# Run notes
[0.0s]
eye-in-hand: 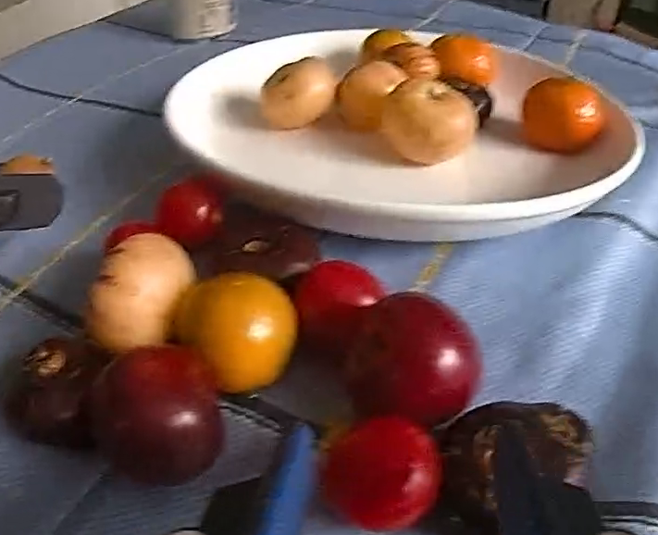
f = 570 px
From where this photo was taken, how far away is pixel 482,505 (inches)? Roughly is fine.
approx. 5 inches
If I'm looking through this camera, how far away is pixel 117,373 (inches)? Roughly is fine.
approx. 6 inches
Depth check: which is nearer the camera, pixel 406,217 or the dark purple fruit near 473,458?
the dark purple fruit near 473,458
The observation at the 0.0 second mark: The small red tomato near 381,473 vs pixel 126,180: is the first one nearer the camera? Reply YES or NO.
YES
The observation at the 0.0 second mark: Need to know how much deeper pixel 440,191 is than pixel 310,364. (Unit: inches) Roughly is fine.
approx. 3 inches
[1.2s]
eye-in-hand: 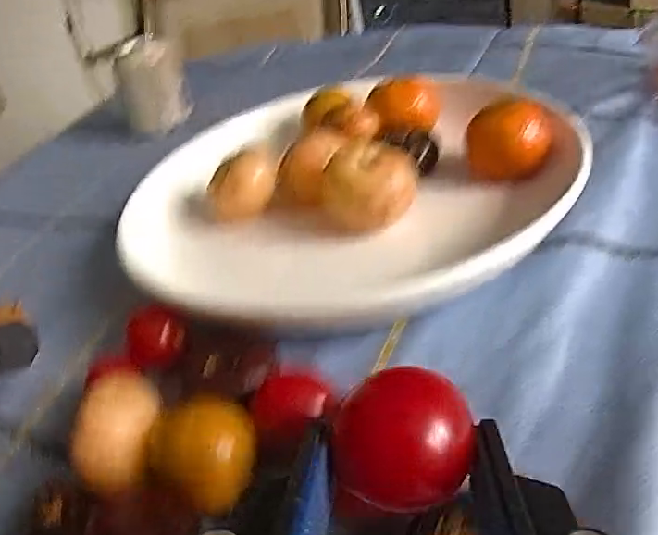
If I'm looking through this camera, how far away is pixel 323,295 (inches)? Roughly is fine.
approx. 10 inches
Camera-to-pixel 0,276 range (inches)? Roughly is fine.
approx. 15 inches
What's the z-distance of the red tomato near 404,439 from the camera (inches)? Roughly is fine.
approx. 4 inches
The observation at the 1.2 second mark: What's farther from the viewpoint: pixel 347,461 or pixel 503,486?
pixel 347,461
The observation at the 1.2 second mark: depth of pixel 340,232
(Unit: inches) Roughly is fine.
approx. 12 inches
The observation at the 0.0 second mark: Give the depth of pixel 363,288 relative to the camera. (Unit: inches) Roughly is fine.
approx. 7 inches
